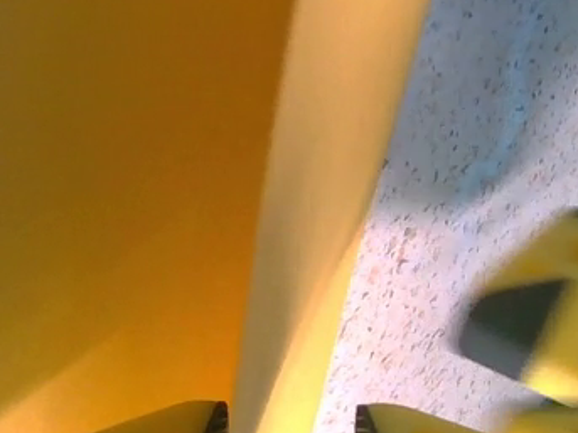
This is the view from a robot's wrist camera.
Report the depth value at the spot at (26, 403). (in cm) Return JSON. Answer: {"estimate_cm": 9.7}
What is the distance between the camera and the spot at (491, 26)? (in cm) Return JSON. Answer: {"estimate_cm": 15.6}
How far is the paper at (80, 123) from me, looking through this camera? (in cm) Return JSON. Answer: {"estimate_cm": 8.4}
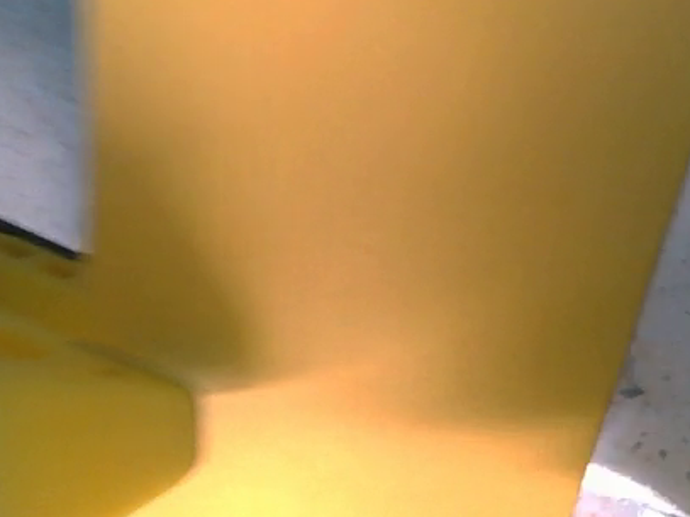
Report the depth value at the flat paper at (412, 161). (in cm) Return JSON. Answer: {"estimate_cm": 10.8}
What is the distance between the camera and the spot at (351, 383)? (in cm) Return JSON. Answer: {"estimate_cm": 12.1}
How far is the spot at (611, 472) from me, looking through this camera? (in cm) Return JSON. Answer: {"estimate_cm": 10.0}
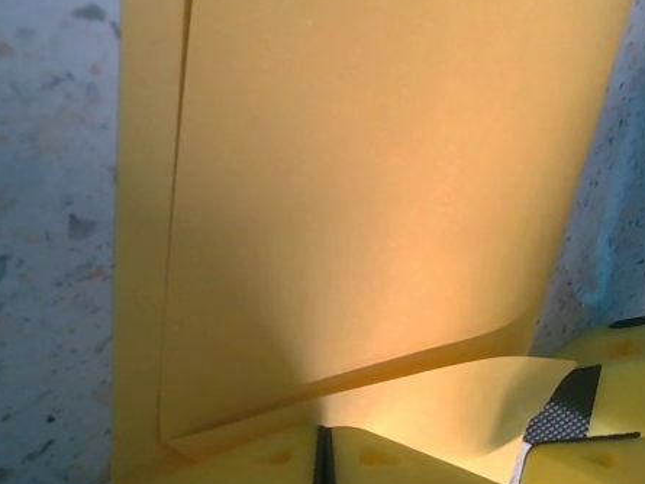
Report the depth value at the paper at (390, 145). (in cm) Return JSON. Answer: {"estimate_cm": 8.5}
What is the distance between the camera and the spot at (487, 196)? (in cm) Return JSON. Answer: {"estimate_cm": 10.6}
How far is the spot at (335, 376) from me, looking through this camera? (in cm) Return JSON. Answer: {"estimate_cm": 9.4}
